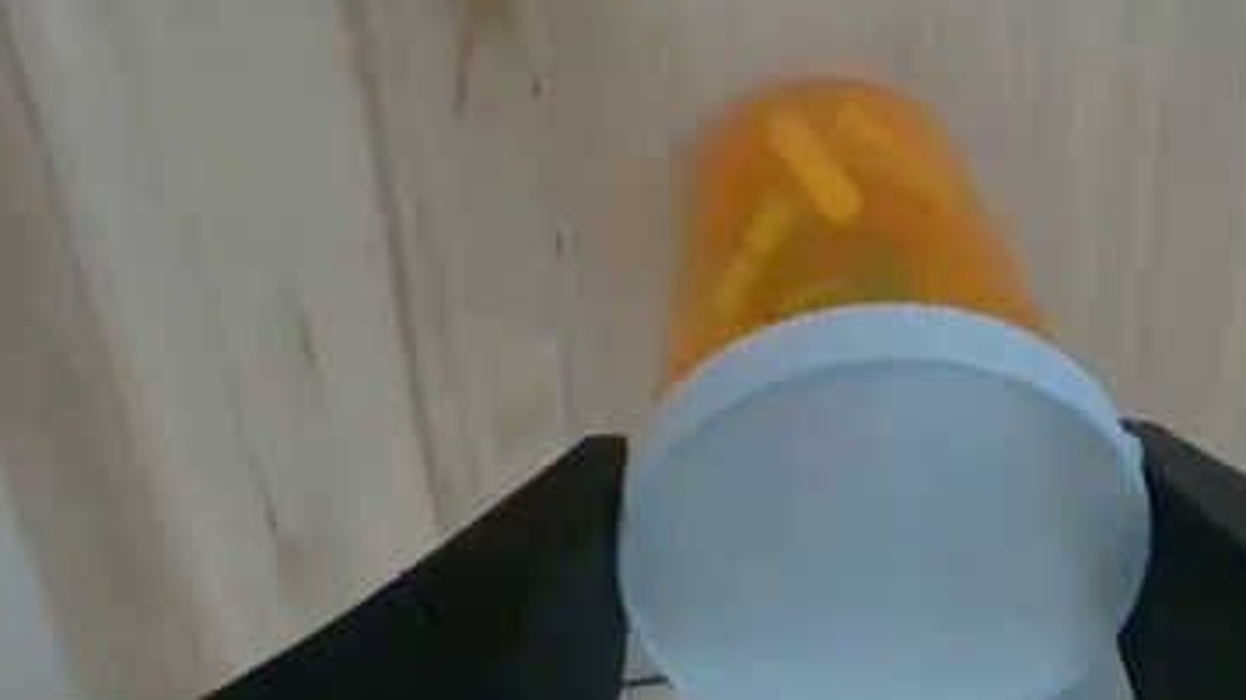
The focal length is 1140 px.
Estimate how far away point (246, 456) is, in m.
0.315
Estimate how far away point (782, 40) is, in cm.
14.6
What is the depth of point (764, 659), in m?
0.095
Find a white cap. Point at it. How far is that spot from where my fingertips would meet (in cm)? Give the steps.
Where the fingertips would meet: at (845, 481), depth ≈ 10.9 cm
White cap: at (883, 540), depth ≈ 9.0 cm
Forward = object depth - fingertip depth = 9.0 - 10.9 = -1.9 cm
Right of the fingertips ≈ 0.1 cm
Down from the fingertips ≈ 0.2 cm
Straight-line distance = √(forward² + right² + down²) = √((-1.9)² + 0.1² + 0.2²) = 1.9 cm
